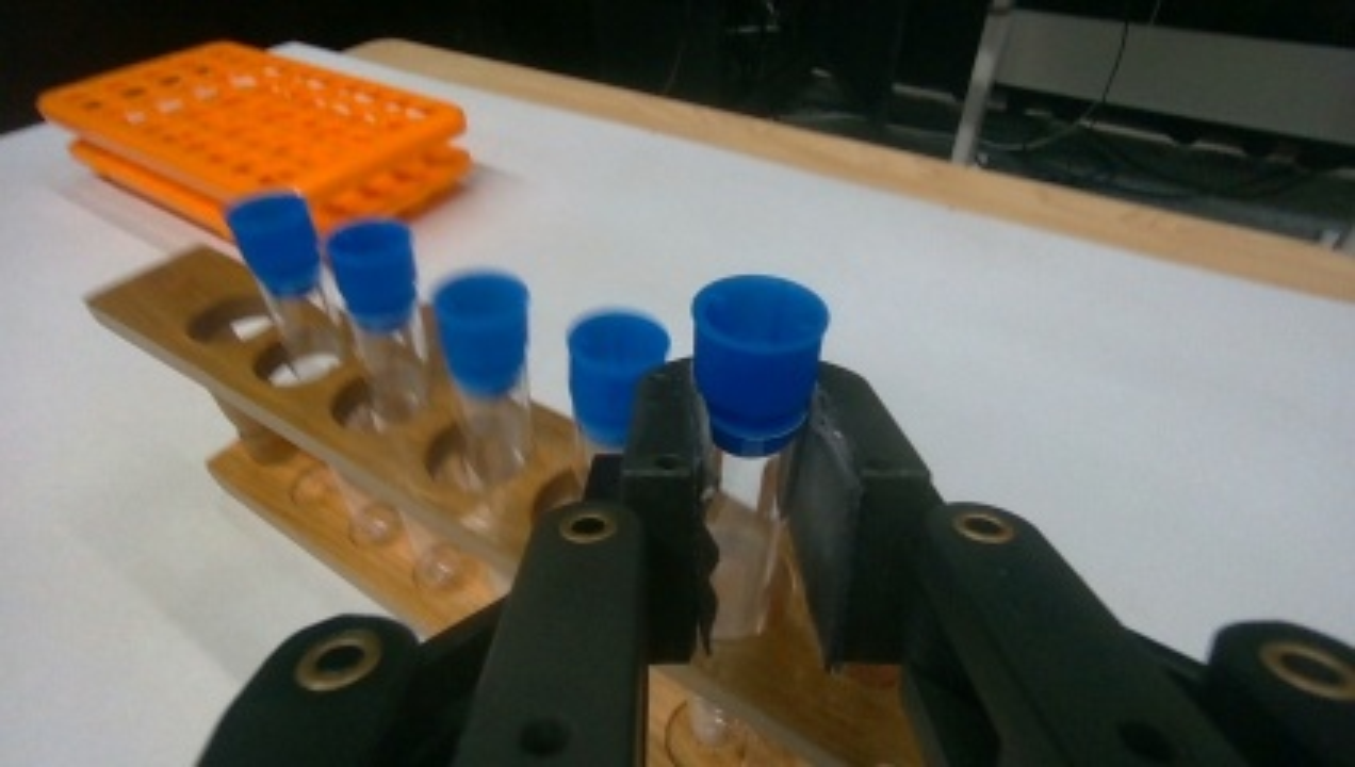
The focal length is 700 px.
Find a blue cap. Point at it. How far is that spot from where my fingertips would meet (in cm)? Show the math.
Where the fingertips would meet: at (731, 423), depth: about 11.2 cm
Blue cap: at (480, 295), depth: about 12.3 cm
Ahead = object depth - fingertip depth = 12.3 - 11.2 = 1.1 cm
Right of the fingertips: about -4.3 cm
Down from the fingertips: about -2.2 cm
Total distance = sqrt(ahead^2 + right^2 + down^2) = sqrt(1.1^2 + (-4.3)^2 + (-2.2)^2) = 5.0 cm
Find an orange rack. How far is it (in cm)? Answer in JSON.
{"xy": [218, 123], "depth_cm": 38.1}
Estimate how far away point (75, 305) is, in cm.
33.6
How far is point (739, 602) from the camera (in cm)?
9.6
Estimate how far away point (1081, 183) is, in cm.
168.0
